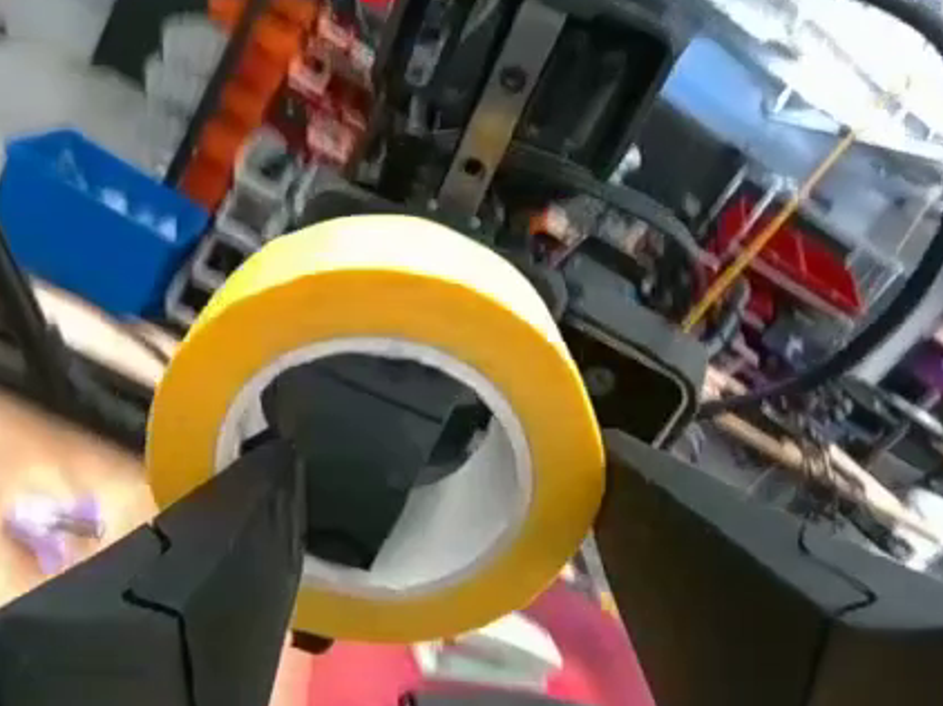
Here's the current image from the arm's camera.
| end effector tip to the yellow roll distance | 3.6cm |
